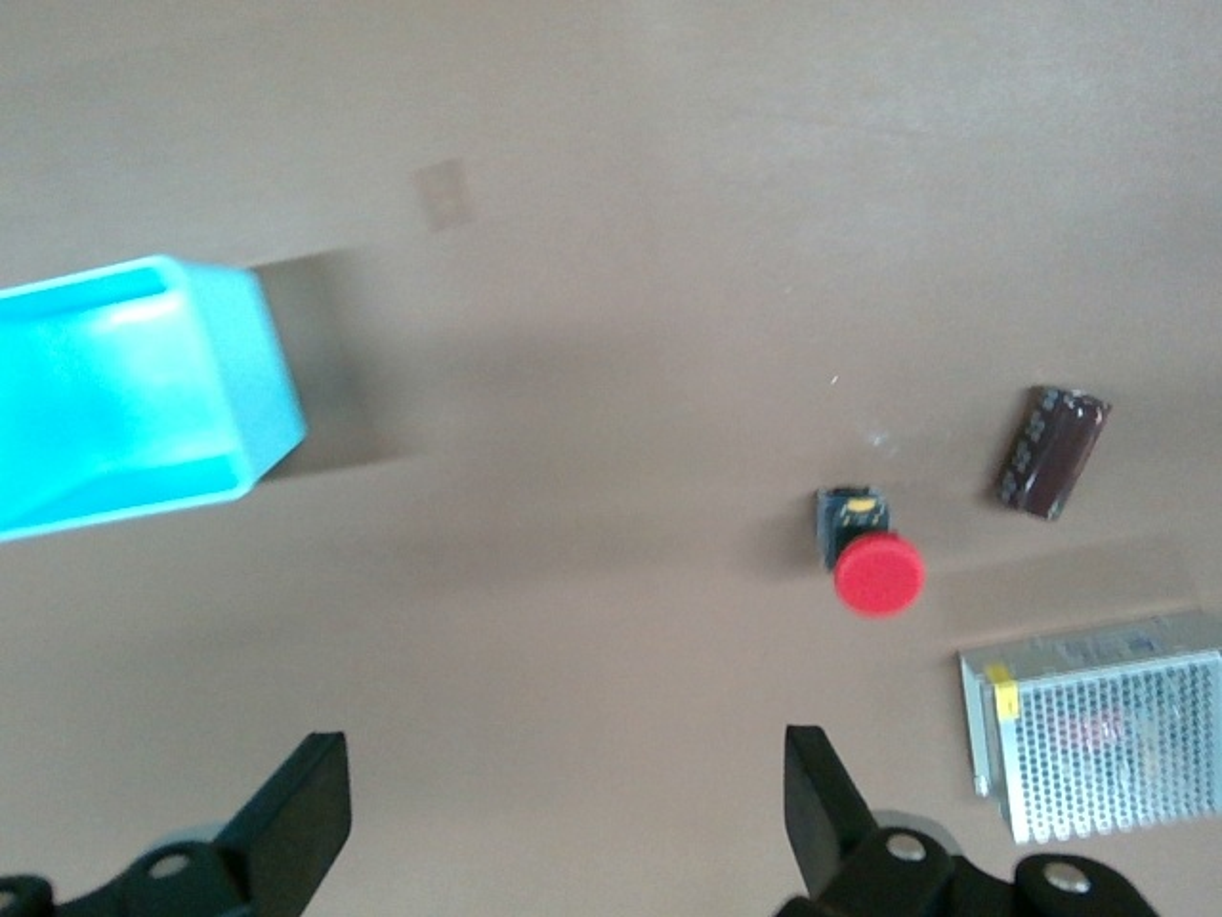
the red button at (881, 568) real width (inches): 1.5
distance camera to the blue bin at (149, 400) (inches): 15.8
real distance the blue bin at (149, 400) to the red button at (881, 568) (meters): 0.388
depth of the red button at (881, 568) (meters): 0.321
